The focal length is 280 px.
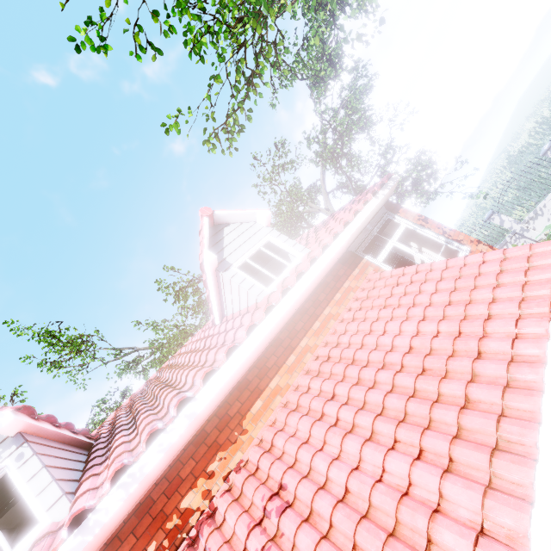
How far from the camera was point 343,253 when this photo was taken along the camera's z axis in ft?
22.2

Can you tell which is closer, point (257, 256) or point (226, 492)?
point (226, 492)

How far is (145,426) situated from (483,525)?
3960 millimetres

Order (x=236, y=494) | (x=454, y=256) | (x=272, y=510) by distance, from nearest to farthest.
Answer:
1. (x=272, y=510)
2. (x=236, y=494)
3. (x=454, y=256)

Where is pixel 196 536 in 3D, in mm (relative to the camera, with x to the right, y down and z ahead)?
(-997, 3308, 3488)

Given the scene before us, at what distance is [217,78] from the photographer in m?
6.23

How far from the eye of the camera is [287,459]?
3635 millimetres

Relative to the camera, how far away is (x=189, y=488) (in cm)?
382

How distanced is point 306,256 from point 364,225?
6.69 ft

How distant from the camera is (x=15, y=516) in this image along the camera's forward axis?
571 cm

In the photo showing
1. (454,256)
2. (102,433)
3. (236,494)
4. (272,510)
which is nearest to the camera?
(272,510)

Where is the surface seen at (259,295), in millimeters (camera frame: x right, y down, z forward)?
(-339, 431, 5871)

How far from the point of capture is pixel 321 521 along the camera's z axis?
9.12ft

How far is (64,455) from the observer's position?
181 inches

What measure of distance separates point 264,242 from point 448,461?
5.39 meters

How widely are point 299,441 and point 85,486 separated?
289 cm

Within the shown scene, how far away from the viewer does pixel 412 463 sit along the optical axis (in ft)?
8.80

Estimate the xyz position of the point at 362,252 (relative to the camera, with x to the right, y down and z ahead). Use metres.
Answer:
(2.19, -0.58, 6.98)

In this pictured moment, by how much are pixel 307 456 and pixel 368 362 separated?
1.60m

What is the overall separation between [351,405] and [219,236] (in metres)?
4.82

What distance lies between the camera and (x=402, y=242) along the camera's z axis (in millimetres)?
8914

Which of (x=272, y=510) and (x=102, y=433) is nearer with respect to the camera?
(x=272, y=510)
